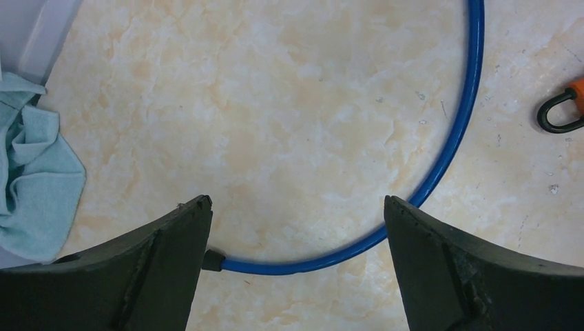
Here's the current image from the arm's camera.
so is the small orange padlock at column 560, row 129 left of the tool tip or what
nope
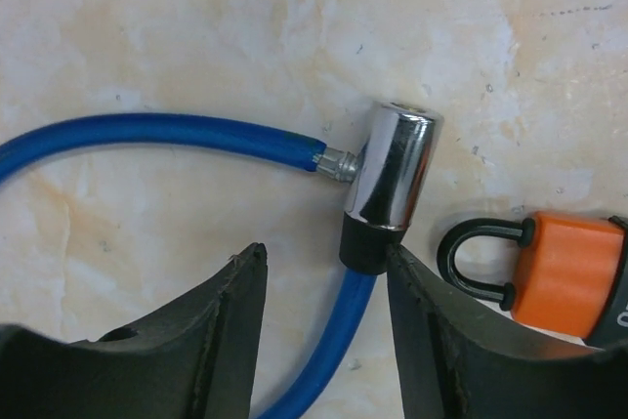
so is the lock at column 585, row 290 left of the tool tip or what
nope
